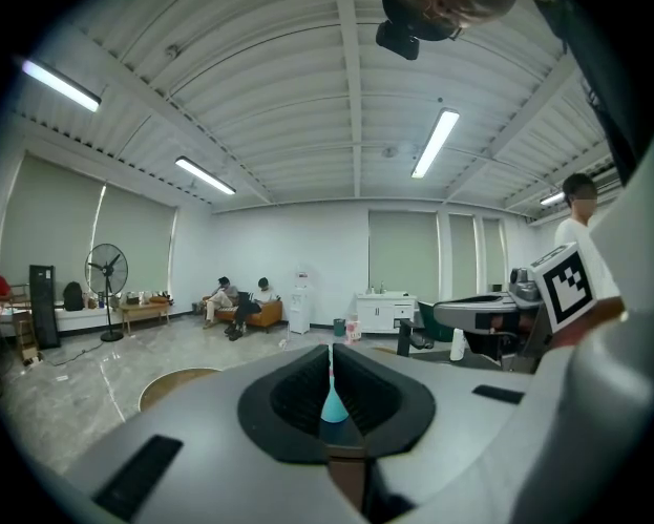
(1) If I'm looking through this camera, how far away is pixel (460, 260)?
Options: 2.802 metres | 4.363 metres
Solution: 2.802 metres
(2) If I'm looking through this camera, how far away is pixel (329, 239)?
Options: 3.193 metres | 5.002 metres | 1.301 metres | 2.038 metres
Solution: 3.193 metres
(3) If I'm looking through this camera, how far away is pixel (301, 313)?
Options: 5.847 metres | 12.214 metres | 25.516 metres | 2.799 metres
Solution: 2.799 metres
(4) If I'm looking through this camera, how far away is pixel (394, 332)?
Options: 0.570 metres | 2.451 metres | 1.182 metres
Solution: 2.451 metres
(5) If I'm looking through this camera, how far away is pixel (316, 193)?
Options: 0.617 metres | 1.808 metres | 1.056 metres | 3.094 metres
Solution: 3.094 metres
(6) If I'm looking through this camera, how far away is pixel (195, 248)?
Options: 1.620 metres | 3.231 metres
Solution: 3.231 metres
